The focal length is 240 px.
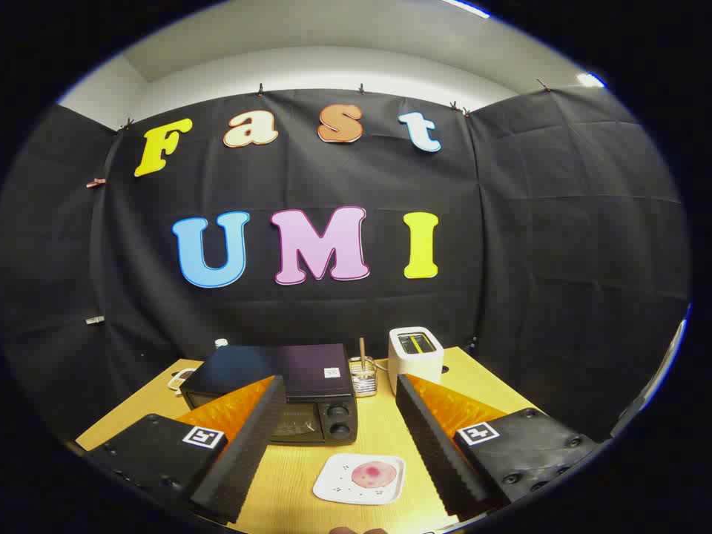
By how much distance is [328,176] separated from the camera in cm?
89.7

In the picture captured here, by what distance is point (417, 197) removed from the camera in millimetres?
978

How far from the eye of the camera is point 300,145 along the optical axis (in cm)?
86.6

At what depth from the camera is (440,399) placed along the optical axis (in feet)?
0.330

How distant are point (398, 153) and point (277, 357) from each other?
100.5cm

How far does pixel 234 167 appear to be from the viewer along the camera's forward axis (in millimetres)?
818

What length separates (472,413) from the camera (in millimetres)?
82

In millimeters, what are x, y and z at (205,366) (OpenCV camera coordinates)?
(-325, 244, 410)

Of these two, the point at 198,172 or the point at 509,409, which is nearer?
the point at 509,409

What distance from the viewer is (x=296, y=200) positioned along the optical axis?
0.878 meters

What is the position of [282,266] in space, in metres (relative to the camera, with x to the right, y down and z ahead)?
(-0.272, -0.003, 0.878)

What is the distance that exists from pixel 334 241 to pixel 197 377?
2.306ft

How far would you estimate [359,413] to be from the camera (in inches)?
19.36

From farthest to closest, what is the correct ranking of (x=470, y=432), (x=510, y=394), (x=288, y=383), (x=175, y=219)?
(x=175, y=219), (x=510, y=394), (x=288, y=383), (x=470, y=432)

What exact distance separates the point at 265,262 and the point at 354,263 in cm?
33.8

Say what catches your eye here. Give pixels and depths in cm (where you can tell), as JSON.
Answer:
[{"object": "wooden table", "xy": [307, 467]}, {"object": "white plate", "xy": [337, 486]}, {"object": "black toaster oven", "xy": [300, 393], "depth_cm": 34.0}]

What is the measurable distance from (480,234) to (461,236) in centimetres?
12.6

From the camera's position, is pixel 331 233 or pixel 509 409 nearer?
pixel 509 409
